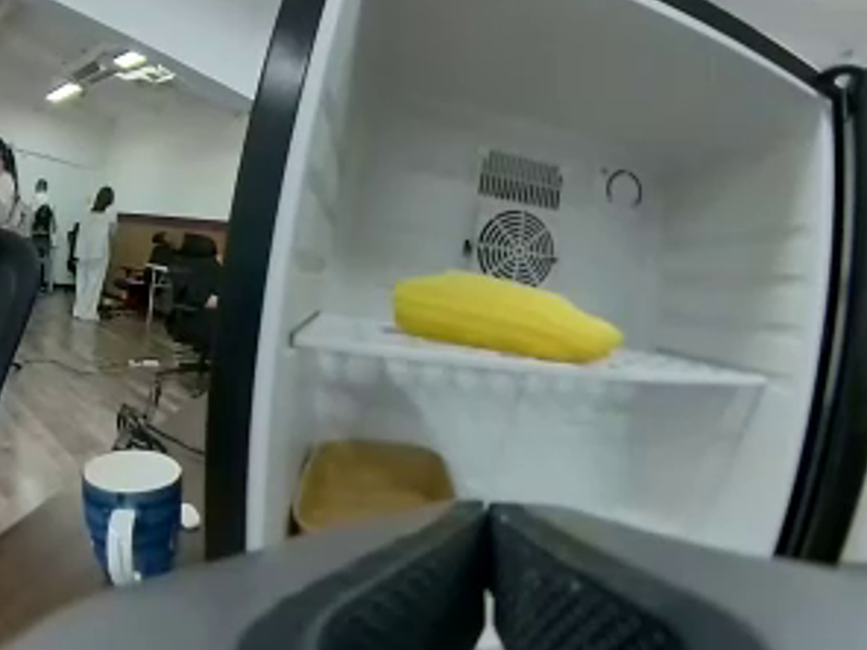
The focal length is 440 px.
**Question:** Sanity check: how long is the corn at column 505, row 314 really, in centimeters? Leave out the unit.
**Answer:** 16.3

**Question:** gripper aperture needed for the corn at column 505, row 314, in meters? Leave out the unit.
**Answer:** 0.050

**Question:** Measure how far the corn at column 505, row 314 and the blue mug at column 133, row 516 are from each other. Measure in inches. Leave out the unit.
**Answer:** 11.9

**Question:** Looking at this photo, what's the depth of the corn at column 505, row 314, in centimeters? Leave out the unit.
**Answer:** 29.2

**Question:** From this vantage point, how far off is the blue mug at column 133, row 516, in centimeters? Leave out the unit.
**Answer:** 24.5

